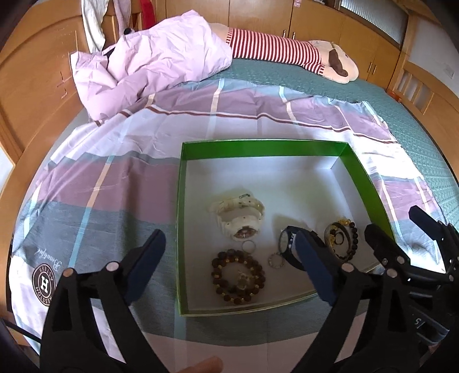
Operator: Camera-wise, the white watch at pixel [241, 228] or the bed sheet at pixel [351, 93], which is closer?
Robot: the white watch
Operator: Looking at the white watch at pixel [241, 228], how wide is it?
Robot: ~6.0 cm
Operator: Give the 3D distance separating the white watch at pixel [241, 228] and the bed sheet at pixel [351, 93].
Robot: ~87.5 cm
